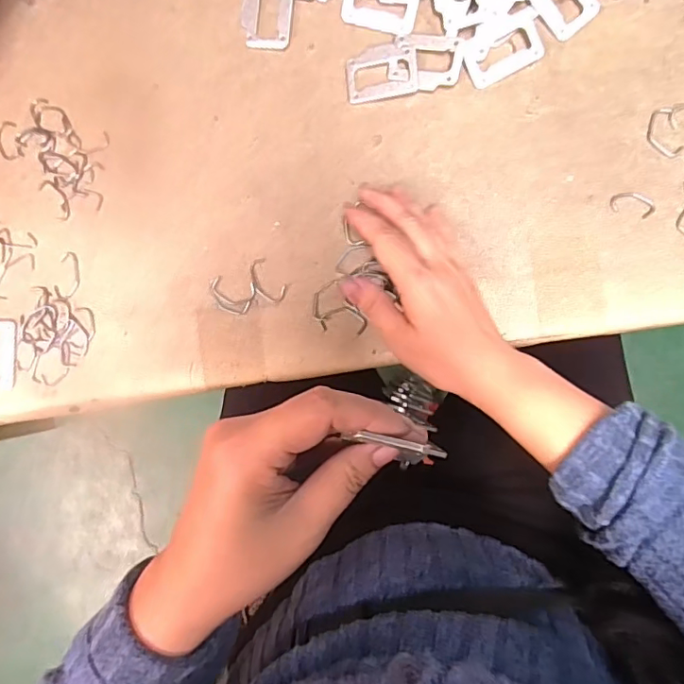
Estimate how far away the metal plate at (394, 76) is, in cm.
38.0
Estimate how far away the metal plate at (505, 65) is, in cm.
37.4
